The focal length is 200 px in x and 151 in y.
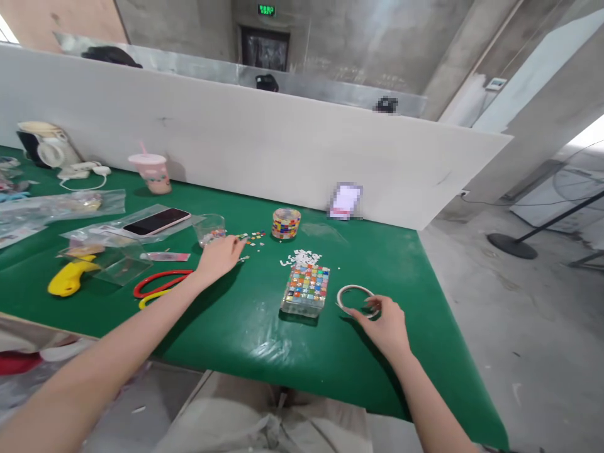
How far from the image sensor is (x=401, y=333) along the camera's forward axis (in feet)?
1.106

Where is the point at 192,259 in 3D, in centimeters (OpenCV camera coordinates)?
(-25.3, 10.1, 47.2)

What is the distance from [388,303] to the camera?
36.2cm

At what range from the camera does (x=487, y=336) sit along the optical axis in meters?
1.177

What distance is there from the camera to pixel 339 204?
66.0 centimetres

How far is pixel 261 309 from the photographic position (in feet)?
1.281

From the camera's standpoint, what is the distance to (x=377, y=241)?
0.618 meters

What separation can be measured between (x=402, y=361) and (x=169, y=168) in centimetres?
92.5

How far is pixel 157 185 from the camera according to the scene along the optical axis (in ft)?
2.104

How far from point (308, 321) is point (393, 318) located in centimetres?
15.4

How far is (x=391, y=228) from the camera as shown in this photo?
0.689 m

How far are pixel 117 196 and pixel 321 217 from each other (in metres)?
0.629

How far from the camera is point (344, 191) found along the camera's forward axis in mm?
624

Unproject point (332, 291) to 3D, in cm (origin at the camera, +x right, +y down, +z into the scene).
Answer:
(6.9, 19.2, 44.5)

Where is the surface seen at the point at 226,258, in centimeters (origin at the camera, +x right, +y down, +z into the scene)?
(-14.1, 8.0, 38.0)
